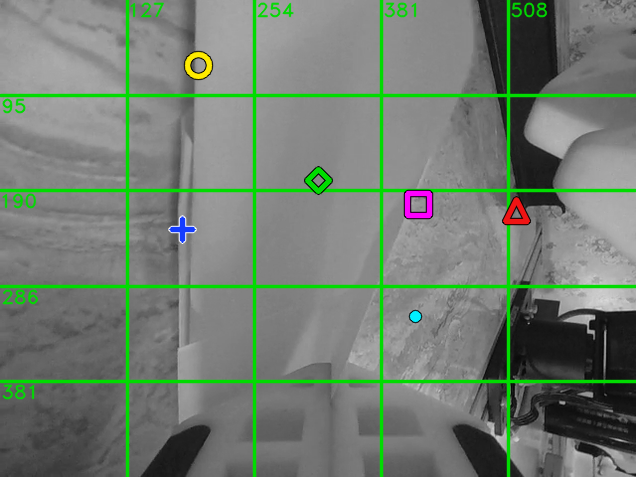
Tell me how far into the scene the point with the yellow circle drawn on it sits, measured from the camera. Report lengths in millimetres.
Approx. 76 mm
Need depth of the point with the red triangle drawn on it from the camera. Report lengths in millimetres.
Approx. 411 mm
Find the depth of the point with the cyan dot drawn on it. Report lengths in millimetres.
Approx. 179 mm
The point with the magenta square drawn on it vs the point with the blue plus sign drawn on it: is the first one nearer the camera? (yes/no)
No
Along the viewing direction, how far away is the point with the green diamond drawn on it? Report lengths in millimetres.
Approx. 109 mm
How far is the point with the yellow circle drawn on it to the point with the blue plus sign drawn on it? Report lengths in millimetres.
Approx. 32 mm
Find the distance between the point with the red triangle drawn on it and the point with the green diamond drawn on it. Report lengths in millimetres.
Approx. 366 mm
